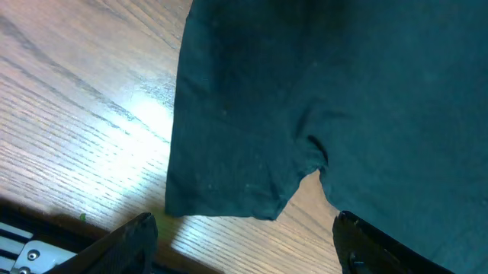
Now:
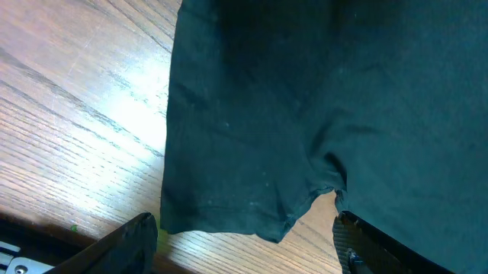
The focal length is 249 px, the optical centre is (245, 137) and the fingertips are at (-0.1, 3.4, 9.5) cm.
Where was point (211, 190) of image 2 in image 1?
[211, 175]
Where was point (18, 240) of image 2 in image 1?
[30, 226]
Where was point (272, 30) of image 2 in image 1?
[260, 33]
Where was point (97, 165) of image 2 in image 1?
[110, 152]
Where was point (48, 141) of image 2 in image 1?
[68, 130]
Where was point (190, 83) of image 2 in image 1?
[194, 77]
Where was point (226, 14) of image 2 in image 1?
[224, 21]
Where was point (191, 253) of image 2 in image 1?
[192, 240]
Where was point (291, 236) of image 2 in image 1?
[284, 218]
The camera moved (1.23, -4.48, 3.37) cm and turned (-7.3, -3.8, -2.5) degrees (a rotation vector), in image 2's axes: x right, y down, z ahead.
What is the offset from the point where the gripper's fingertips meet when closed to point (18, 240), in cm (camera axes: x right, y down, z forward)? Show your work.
Match in image 1: (30, 226)
Lens distortion: small
With the camera's turn undone = (30, 226) rotated by (7.3, 3.8, 2.5) degrees = (61, 180)
Parallax in y = 180 - 240 = -60 px
Pixels from centre = 180 - 137 = 43 px
Depth = (focal length · move down - pixels from centre · move ahead) / parallax = (249 · (-4.48) - 43 · 3.37) / (-60) = (-1115.52 - 144.91) / (-60) = -1260.43 / (-60) = 21.0 cm
Right of the camera ≈ -19.4 cm
Down from the camera ≈ 8.8 cm
Offset = (right, down, depth) - fingertips = (-19.4, 8.8, 21.0) - (-0.1, 3.4, 9.5) = (-19.3, 5.4, 11.5) cm
Is that point where the fingertips would close? no
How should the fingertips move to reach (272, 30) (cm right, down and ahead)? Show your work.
Match in image 1: (260, 33)
Lens distortion: small
With the camera's turn undone = (260, 33) rotated by (7.3, 3.8, 2.5) degrees = (284, -6)
Parallax in y = -6 - 30 = -36 px
Pixels from centre = -6 - 137 = -143 px
Depth = (focal length · move down - pixels from centre · move ahead) / parallax = (249 · (-4.48) - (-143) · 3.37) / (-36) = (-1115.52 - (-481.91)) / (-36) = -633.61 / (-36) = 17.6 cm
Right of the camera = (x - centre x) · depth / focal length = (272 - 245) · 17.6 / 249 = 1.9 cm
Down from the camera = (y - centre y) · depth / focal length = (30 - 137) · 17.6 / 249 = -7.6 cm
Offset = (right, down, depth) - fingertips = (1.9, -7.6, 17.6) - (-0.1, 3.4, 9.5) = (2.0, -11.0, 8.1) cm
Is that point where the fingertips would close? no
